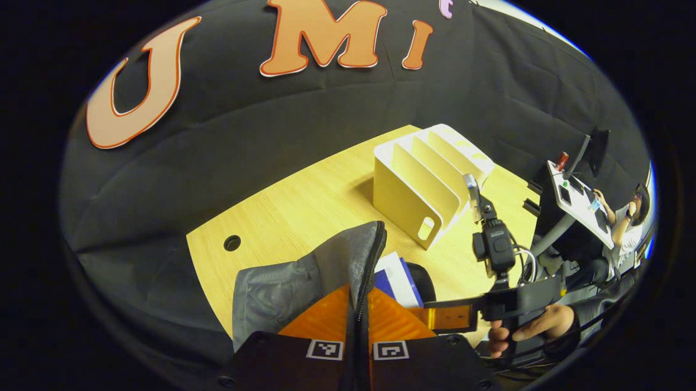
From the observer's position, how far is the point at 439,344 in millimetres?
54

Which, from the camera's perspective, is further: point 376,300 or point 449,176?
point 449,176

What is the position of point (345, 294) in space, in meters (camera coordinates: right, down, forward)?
(-0.002, 0.074, 0.117)

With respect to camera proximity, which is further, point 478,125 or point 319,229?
point 478,125

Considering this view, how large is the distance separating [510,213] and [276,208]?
2.633 ft

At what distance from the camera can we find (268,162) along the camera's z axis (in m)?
0.597

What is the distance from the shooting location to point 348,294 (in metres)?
0.116

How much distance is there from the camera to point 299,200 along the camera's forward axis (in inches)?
24.34

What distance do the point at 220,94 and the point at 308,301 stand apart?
1.774ft

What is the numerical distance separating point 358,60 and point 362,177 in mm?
460

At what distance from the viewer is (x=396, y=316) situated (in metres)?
0.089

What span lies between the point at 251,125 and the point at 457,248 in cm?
66.7

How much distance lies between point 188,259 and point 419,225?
743 mm

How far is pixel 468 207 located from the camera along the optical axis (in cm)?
56.3

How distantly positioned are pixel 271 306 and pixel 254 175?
45.0 centimetres

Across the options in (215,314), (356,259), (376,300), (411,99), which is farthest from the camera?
(411,99)

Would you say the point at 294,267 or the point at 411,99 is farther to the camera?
the point at 411,99

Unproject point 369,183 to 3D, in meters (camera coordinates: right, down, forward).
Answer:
(0.073, -0.046, 0.672)

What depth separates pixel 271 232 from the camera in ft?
1.720

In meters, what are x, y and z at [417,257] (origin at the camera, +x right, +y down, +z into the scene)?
(0.173, 0.173, 0.453)

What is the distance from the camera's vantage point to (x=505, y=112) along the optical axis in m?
0.719

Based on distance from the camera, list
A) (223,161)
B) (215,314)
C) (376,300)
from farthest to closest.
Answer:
(223,161)
(215,314)
(376,300)

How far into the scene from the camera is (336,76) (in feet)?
1.656
